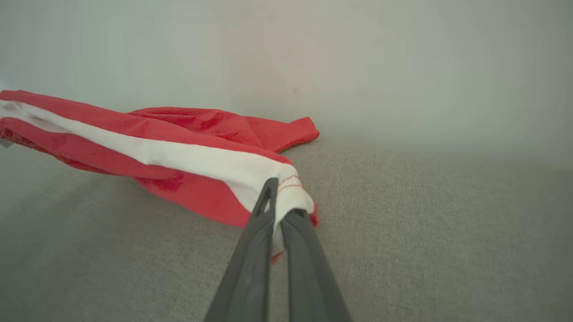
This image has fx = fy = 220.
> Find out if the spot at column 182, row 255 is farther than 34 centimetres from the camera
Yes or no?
No.
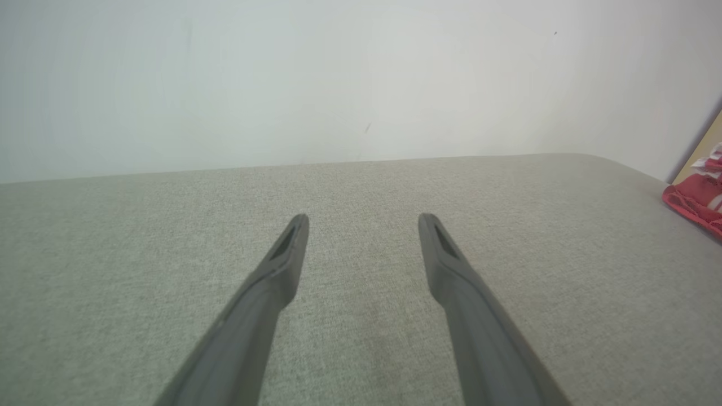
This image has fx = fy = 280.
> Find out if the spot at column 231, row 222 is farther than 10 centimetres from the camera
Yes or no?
Yes.
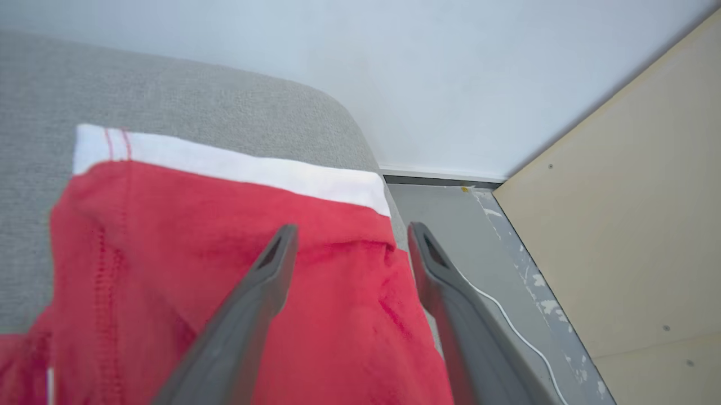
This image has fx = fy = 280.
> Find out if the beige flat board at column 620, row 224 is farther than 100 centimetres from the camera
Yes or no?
No.
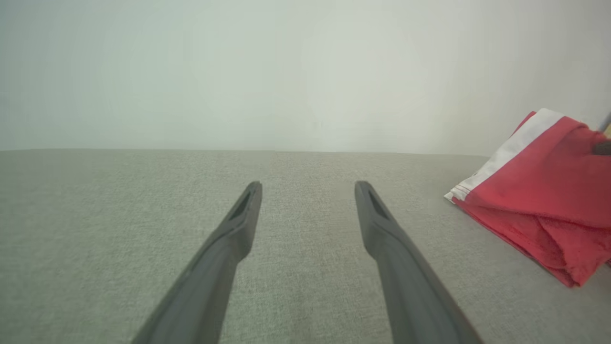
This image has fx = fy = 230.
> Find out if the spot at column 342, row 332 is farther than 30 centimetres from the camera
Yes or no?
No.
